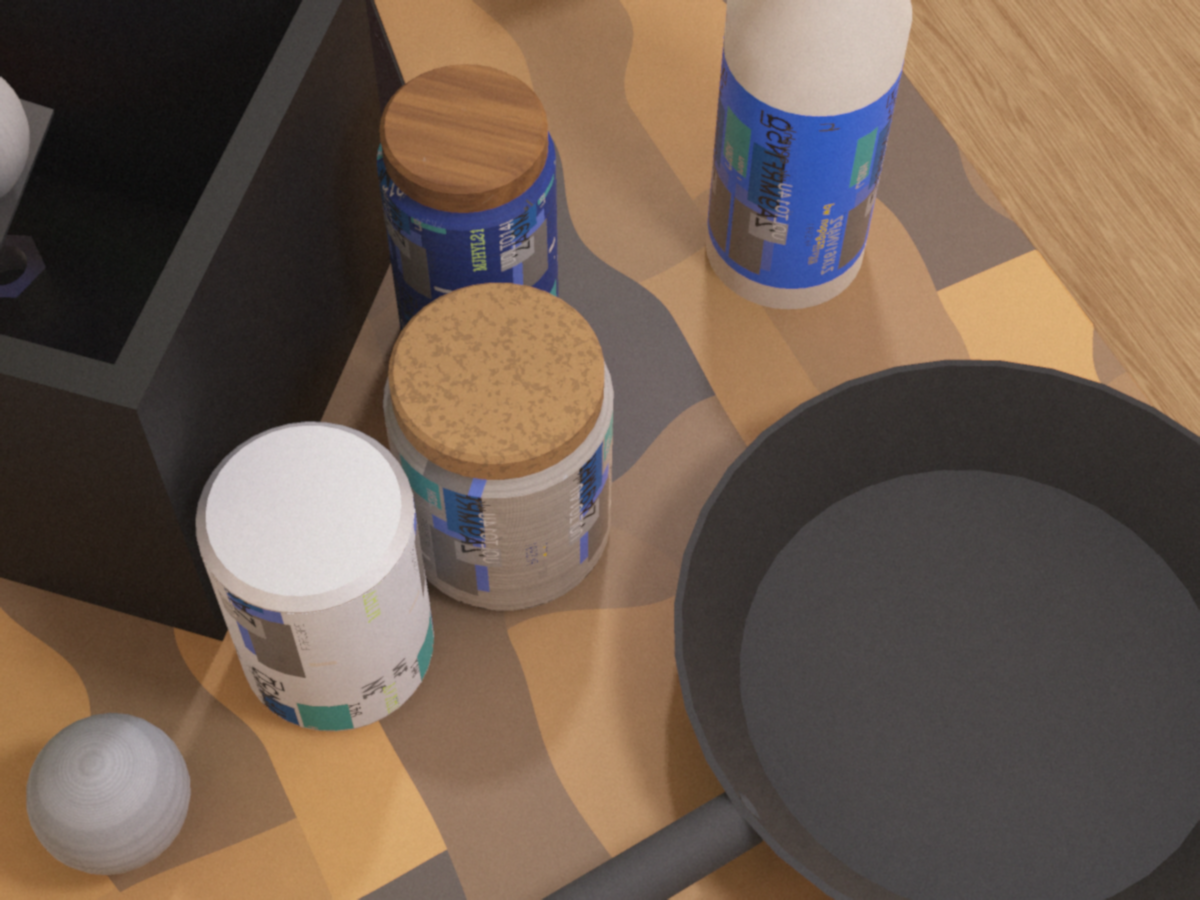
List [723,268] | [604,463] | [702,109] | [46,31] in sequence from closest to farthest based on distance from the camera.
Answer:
1. [604,463]
2. [46,31]
3. [723,268]
4. [702,109]

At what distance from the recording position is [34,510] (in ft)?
2.30

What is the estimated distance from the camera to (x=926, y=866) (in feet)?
2.32

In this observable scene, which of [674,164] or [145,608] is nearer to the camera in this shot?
[145,608]

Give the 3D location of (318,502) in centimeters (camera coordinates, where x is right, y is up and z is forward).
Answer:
(-9.6, -1.8, 66.0)

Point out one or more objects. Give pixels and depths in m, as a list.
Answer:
- jar (467, 185): 0.698 m
- can (319, 573): 0.646 m

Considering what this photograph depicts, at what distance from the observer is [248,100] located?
774 millimetres

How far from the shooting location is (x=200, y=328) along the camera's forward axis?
644mm

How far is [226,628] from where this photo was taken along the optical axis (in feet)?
2.48

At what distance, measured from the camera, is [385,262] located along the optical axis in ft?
2.75

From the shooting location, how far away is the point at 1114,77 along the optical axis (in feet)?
6.86

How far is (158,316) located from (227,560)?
0.09 m

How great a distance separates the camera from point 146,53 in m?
0.77

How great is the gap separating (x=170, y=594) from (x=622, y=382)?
20.9 cm

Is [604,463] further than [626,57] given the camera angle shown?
No

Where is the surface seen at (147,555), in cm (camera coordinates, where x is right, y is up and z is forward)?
(-16.4, -3.8, 70.4)

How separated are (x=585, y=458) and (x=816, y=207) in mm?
162

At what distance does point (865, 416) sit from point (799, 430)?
30 mm
